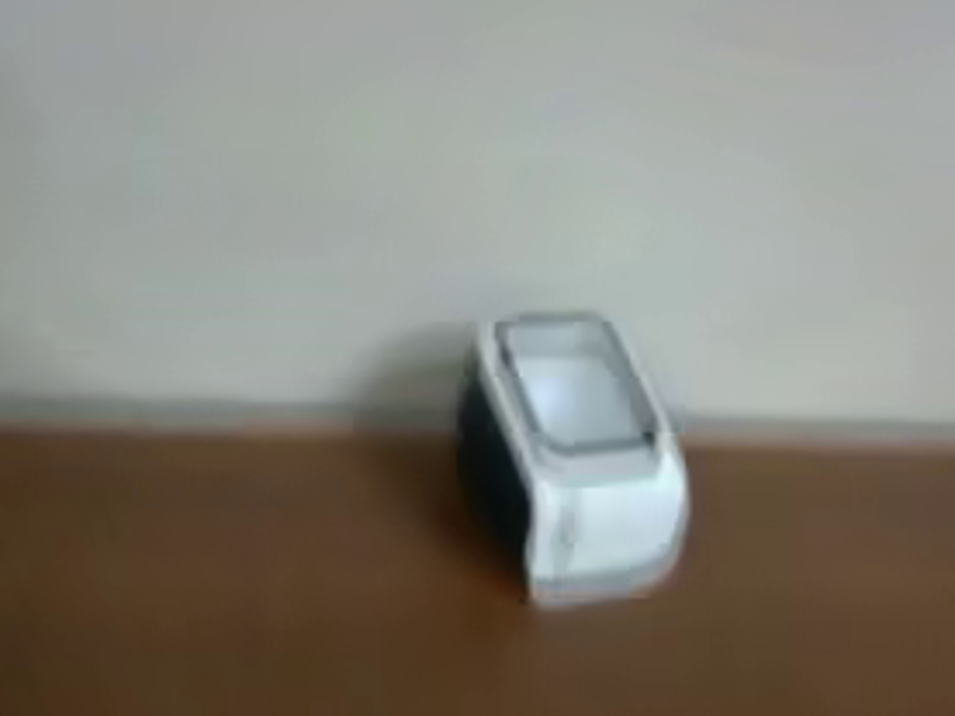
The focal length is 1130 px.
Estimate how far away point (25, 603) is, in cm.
50.6
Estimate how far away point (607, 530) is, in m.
0.547
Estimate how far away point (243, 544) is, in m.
0.559
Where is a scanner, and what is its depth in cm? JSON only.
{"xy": [565, 454], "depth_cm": 54.3}
